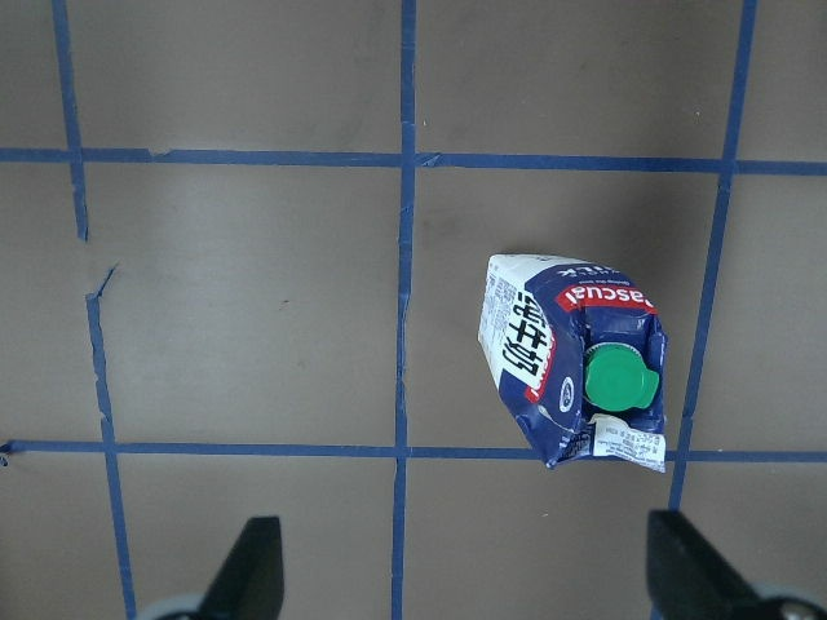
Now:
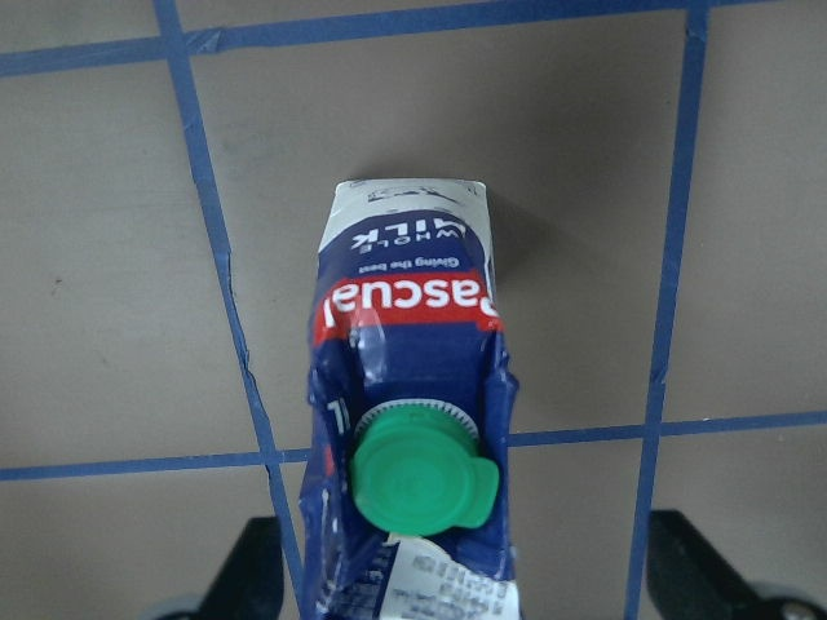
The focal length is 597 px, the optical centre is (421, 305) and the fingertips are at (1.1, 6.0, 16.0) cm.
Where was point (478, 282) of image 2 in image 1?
[641, 292]
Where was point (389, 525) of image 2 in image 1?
[601, 403]
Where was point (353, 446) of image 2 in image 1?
[587, 360]
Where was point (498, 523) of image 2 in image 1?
[655, 406]
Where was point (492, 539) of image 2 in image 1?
[651, 416]
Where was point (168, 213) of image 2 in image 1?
[375, 264]
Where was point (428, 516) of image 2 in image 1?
[622, 399]
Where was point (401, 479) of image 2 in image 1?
[610, 378]
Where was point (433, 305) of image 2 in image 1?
[622, 299]
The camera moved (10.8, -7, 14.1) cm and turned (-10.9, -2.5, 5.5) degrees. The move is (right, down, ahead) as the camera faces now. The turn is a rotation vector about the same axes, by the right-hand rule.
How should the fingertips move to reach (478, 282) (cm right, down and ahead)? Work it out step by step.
In image 1: (641, 292)
Lens distortion: small
With the camera's turn undone = (641, 292) rotated by (10.9, 2.5, -5.5) degrees = (669, 152)
Shift in x = 669 - 478 = 191 px
Pixels from centre = 669 - 421 = 248 px
Depth = (focal length × move right - pixels from centre × move ahead) / shift = (597 × 10.8 - 248 × 14.1) / 191 = (6447.6 - 3496.8) / 191 = 2950.8 / 191 = 15.4 cm
Right of the camera = (x - centre x) × depth / focal length = (478 - 421) × 15.4 / 597 = 1.5 cm
Down from the camera = (y - centre y) × depth / focal length = (282 - 305) × 15.4 / 597 = -0.6 cm
Offset = (right, down, depth) - fingertips = (1.5, -0.6, 15.4) - (1.1, 6.0, 16.0) = (0.4, -6.6, -0.6) cm
If I closed now, would that point be between the fingertips? no
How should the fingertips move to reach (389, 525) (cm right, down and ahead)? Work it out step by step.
In image 1: (601, 403)
Lens distortion: small
With the camera's turn undone = (601, 403) rotated by (10.9, 2.5, -5.5) degrees = (631, 270)
Shift in y = 270 - 525 = -255 px
Pixels from centre = 270 - 305 = -35 px
Depth = (focal length × move down - pixels from centre × move ahead) / shift = (597 × (-7) - (-35) × 14.1) / (-255) = (-4179 - (-493.5)) / (-255) = -3685.5 / (-255) = 14.5 cm
Right of the camera = (x - centre x) × depth / focal length = (389 - 421) × 14.5 / 597 = -0.8 cm
Down from the camera = (y - centre y) × depth / focal length = (525 - 305) × 14.5 / 597 = 5.3 cm
Offset = (right, down, depth) - fingertips = (-0.8, 5.3, 14.5) - (1.1, 6.0, 16.0) = (-1.9, -0.7, -1.5) cm
If I closed now, would that point be between the fingertips? yes
